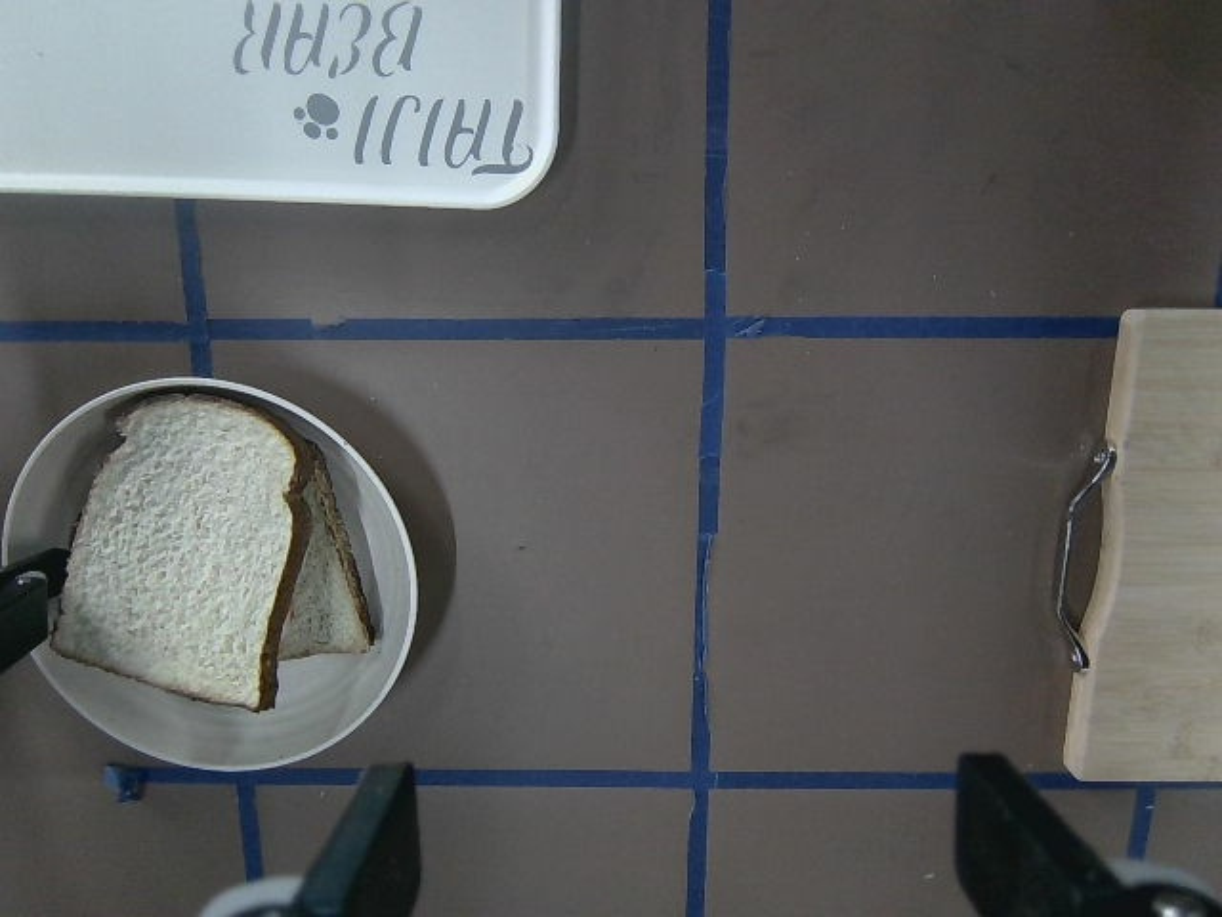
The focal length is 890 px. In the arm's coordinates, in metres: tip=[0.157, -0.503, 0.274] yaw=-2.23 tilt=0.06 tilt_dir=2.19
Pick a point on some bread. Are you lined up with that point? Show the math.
Bread: pixel (210, 511)
Where the gripper would land: (650, 480)
Gap right in the image ≈ -0.200 m
Gap up in the image ≈ -0.003 m
Image right, in the arm's axes = (cos(yaw), sin(yaw)) = (cos(-2.23), sin(-2.23)) = (-0.612, -0.790)
Image up, in the arm's axes = (-sin(yaw), cos(yaw)) = (0.790, -0.612)
Move = gap right * image right + gap up * image up = -0.200 * (-0.612, -0.790) + (-0.003) * (0.790, -0.612) = (0.120, 0.160) m
Goal = tip + move = (0.157, -0.503) + (0.120, 0.160) = (0.277, -0.343) m
Length of the move = sqrt(0.120^2 + 0.160^2) = 0.200 m
Lined up (within 0.02 m)? 0.200 >= 0.02, so no
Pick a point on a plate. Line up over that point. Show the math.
Plate: pixel (329, 696)
Where the gripper would land: (650, 480)
Gap right in the image ≈ -0.165 m
Gap up in the image ≈ -0.107 m
Image right, in the arm's axes = (cos(yaw), sin(yaw)) = (cos(-2.23), sin(-2.23)) = (-0.612, -0.790)
Image up, in the arm's axes = (-sin(yaw), cos(yaw)) = (0.790, -0.612)
Move = gap right * image right + gap up * image up = -0.165 * (-0.612, -0.790) + (-0.107) * (0.790, -0.612) = (0.016, 0.196) m
Goal = tip + move = (0.157, -0.503) + (0.016, 0.196) = (0.173, -0.307) m
Length of the move = sqrt(0.016^2 + 0.196^2) = 0.197 m
Already lined up (within 0.02 m)? 0.197 >= 0.02, so no
